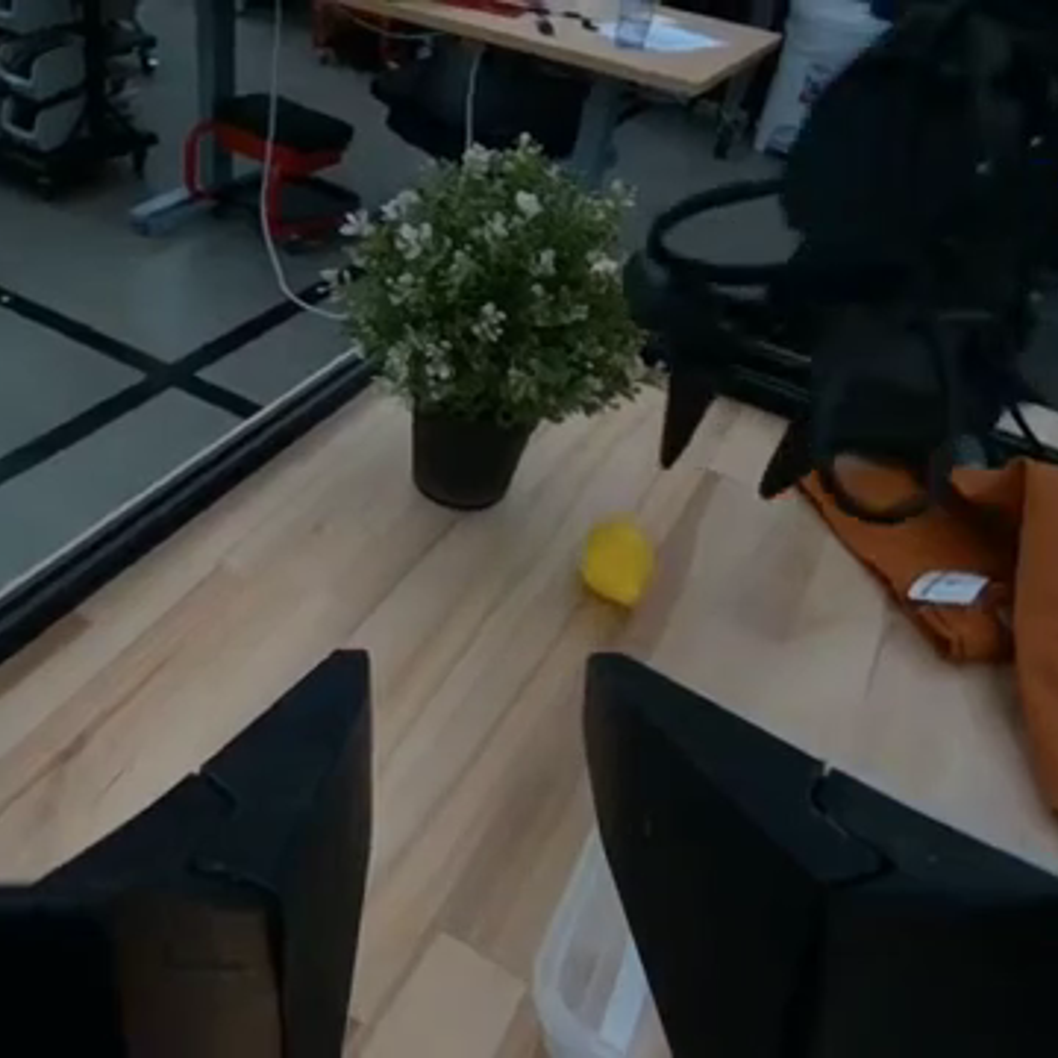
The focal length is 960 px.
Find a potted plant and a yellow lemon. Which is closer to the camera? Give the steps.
Potted plant: at (495, 336), depth: about 49.3 cm
Yellow lemon: at (618, 556), depth: about 56.0 cm
Comparison: 49.3 < 56.0
Answer: potted plant
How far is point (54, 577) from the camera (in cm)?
51.8
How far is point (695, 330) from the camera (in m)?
0.416
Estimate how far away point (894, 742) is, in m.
0.513
